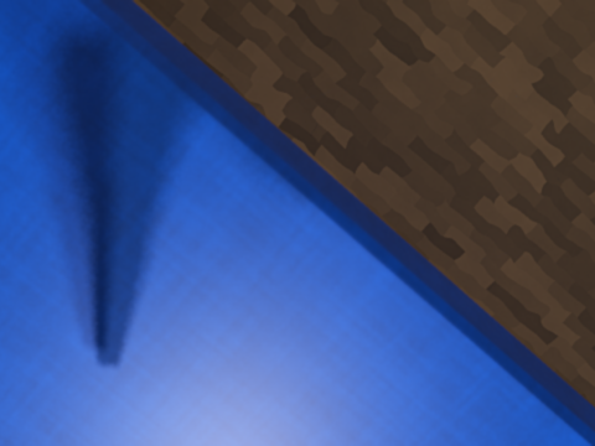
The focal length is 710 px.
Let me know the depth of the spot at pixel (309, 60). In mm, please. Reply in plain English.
The distance between the lens and the spot at pixel (309, 60) is 910 mm.
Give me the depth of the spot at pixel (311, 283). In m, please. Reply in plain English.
The z-distance from the camera to the spot at pixel (311, 283) is 0.125 m.
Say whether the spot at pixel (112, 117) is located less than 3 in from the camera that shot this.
no
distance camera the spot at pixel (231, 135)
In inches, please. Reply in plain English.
The camera is separated from the spot at pixel (231, 135) by 4.7 in.
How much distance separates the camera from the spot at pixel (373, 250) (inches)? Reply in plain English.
Relative to the camera, the spot at pixel (373, 250) sits at a depth of 4.9 in.
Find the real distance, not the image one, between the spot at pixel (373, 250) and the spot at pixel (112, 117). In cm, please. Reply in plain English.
The Euclidean distance from the spot at pixel (373, 250) to the spot at pixel (112, 117) measures 5.0 cm.
